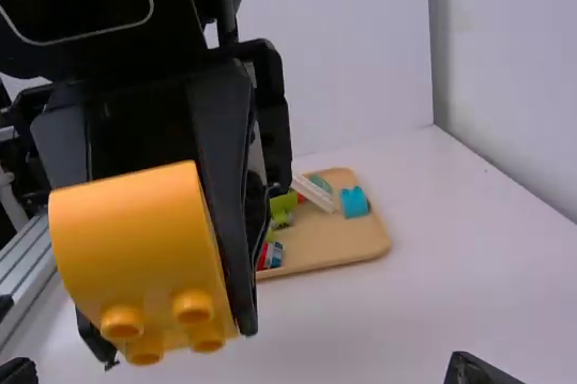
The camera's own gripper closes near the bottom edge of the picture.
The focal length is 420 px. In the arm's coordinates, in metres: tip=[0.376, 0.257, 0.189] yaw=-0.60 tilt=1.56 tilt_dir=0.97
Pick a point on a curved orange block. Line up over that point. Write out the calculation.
Curved orange block: pixel (134, 236)
Going straight down, the gripper lands: below the image
Gap right in the image ~ -0.014 m
Gap up in the image ~ 0.008 m
Image right, in the arm's axes = (cos(yaw), sin(yaw)) = (cos(-0.60), sin(-0.60)) = (0.825, -0.565)
Image up, in the arm's axes = (-sin(yaw), cos(yaw)) = (0.565, 0.825)
Move = gap right * image right + gap up * image up = -0.014 * (0.825, -0.565) + 0.008 * (0.565, 0.825) = (-0.007, 0.015) m
New position = tip + move = (0.376, 0.257) + (-0.007, 0.015) = (0.369, 0.272) m
Length of the move = sqrt((-0.007)**2 + 0.015**2) = 0.017 m
Lined up to begin with (within 0.02 m)? 0.017 < 0.02, so yes
